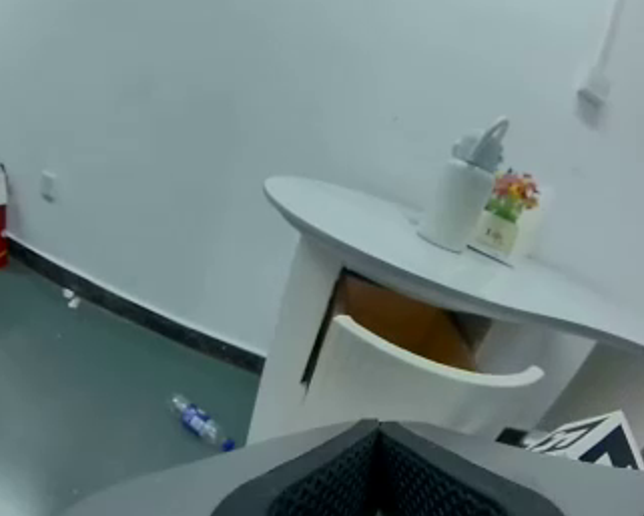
**Can you tell how far the point at (516, 81) is from the camera?**
683 mm.

**Roughly how much farther back than the spot near (498, 231) is the point at (295, 151)?**
246 mm.

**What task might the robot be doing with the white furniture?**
It seems to be opening or closing the drawer, or getting ready to use it.

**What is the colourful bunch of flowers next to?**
The flowers are next to a white jug.

**Find the distance between the point at (223, 438) and the camera.**
800 mm.

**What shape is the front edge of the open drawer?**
The drawer's front edge is curved.

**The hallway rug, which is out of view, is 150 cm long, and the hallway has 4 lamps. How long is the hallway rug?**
The hallway rug is 150 cm long.

